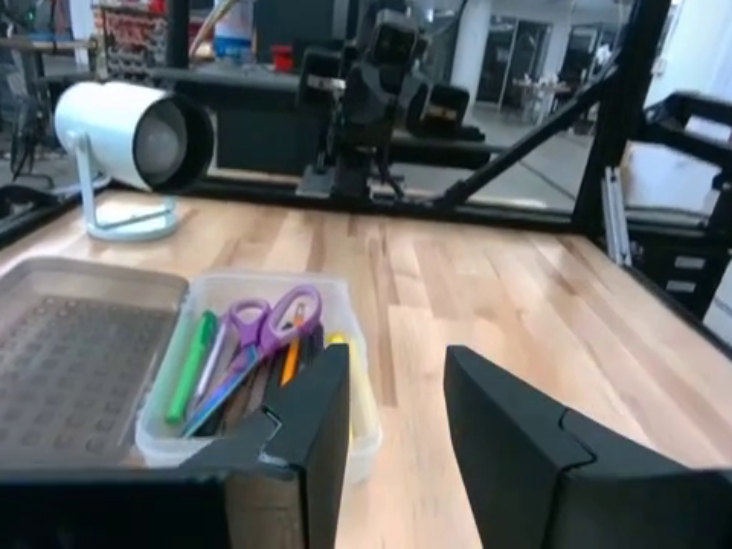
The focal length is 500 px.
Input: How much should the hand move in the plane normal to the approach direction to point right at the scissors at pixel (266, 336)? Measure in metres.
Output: Left by 0.077m, down by 0.113m
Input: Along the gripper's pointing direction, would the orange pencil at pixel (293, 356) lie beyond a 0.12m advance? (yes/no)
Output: Yes
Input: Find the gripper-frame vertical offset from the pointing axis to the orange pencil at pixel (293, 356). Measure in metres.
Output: Down by 0.120m
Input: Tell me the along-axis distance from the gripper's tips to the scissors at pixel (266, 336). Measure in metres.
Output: 0.239m
